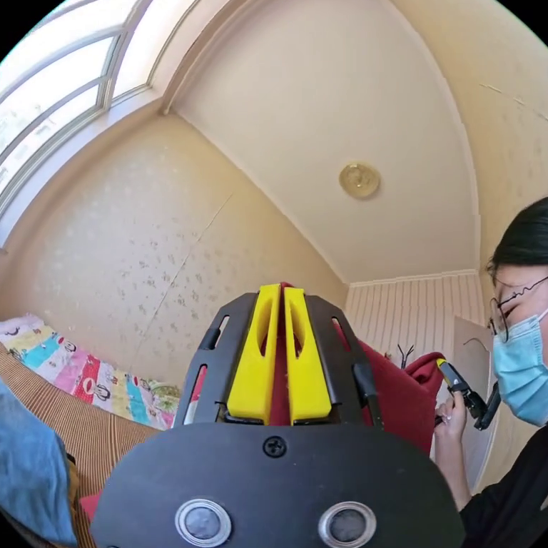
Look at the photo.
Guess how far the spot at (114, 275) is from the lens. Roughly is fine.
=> Approximately 1.6 m
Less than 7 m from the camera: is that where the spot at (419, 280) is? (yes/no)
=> Yes
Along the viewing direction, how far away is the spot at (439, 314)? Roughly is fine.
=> Approximately 2.5 m
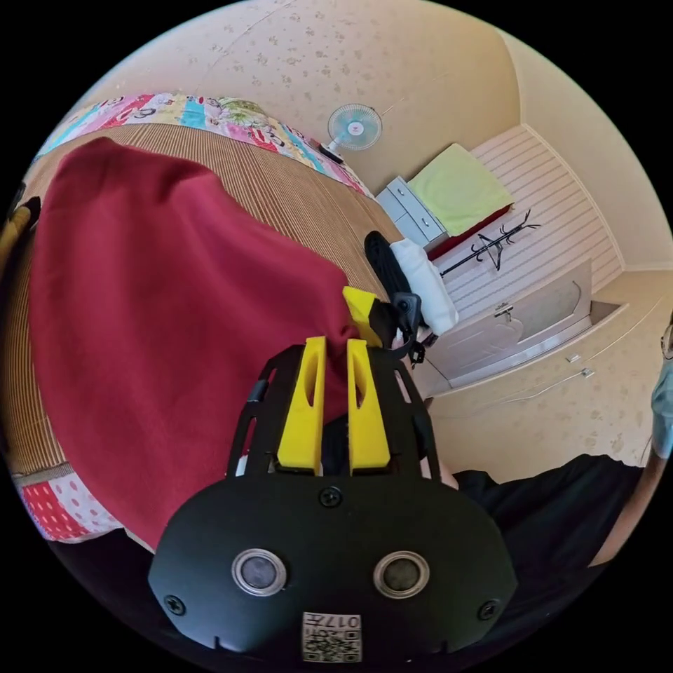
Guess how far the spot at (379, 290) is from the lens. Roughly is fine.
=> Approximately 0.6 m
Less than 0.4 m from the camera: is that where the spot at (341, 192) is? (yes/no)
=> No
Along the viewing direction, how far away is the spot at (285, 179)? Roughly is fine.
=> Approximately 0.5 m
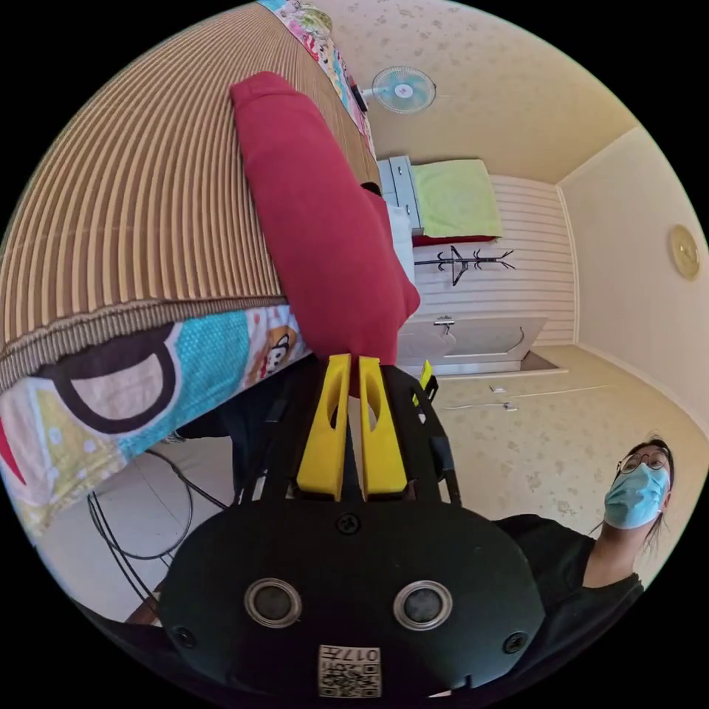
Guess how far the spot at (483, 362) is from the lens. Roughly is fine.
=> Approximately 2.6 m
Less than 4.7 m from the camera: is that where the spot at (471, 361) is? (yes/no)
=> Yes
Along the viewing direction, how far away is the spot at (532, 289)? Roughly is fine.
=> Approximately 2.1 m
